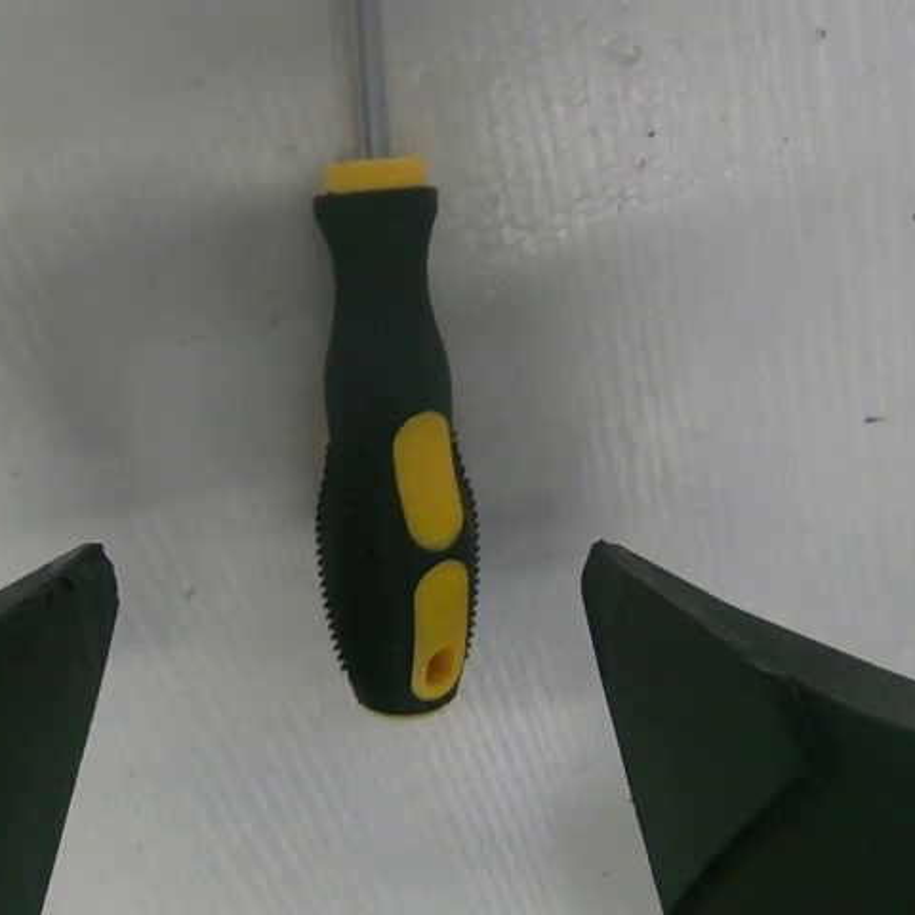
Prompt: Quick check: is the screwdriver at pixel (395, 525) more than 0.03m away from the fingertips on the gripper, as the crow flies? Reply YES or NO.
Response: NO

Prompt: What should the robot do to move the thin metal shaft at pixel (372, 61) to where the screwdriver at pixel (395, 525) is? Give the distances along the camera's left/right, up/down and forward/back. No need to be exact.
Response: right: 0.00m, down: 0.08m, forward: 0.00m

